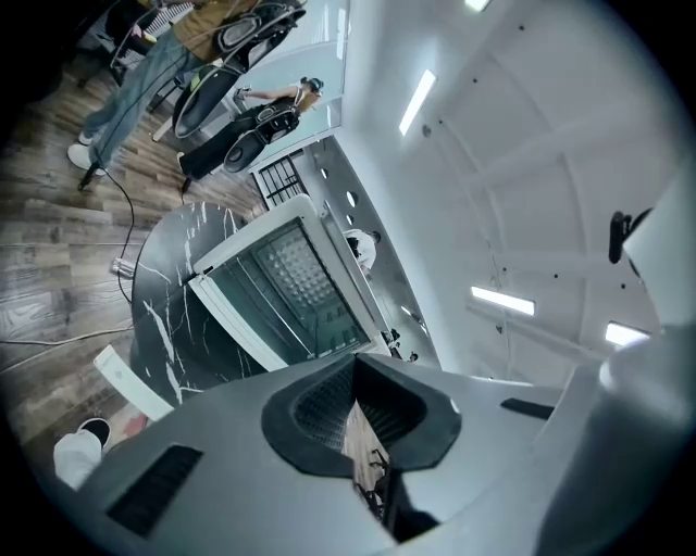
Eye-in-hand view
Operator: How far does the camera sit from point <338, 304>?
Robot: The camera sees point <338, 304> at a depth of 57.7 centimetres.
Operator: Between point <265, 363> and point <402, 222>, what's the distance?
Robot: The segment joining point <265, 363> and point <402, 222> has a length of 367.9 centimetres.
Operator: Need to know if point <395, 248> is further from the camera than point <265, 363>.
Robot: Yes
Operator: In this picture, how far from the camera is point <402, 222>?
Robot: Measured from the camera, point <402, 222> is 344.2 centimetres away.
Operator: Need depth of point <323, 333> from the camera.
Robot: The estimated depth of point <323, 333> from the camera is 47.2 centimetres.
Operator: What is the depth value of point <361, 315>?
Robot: The camera sees point <361, 315> at a depth of 32.9 centimetres.
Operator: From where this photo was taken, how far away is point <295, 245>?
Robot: The range from the camera to point <295, 245> is 48.7 centimetres.
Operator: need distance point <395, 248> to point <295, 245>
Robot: The 3D distance between point <395, 248> and point <295, 245> comes to 326.4 centimetres.
